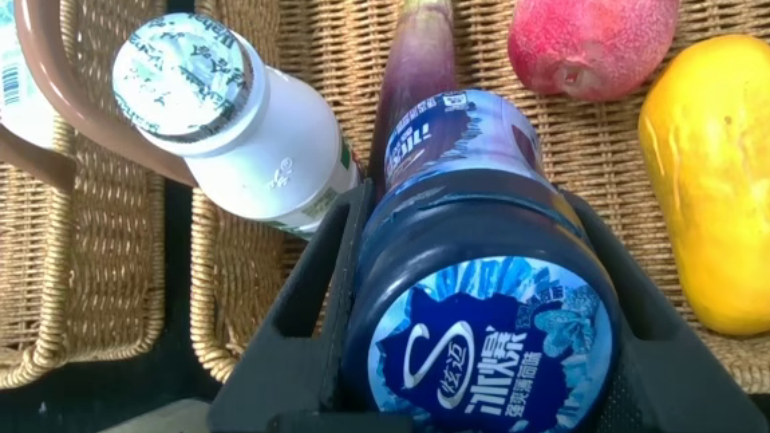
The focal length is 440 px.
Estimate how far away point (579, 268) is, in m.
0.070
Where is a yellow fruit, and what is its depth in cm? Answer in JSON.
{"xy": [743, 177], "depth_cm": 15.9}
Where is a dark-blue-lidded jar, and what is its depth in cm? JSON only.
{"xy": [484, 310], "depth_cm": 6.9}
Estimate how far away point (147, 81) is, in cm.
9.3
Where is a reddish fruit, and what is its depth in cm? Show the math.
Position in the image: (588, 30)
Edge pixels: (508, 38), (672, 38)
Apparent size = 672 − 508 = 164 px
Actual size ≈ 6.6 cm
Distance from the camera = focal length × actual size / apparent size = 440 × 6.6 / 164 = 17.7 cm
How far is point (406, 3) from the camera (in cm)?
23.0
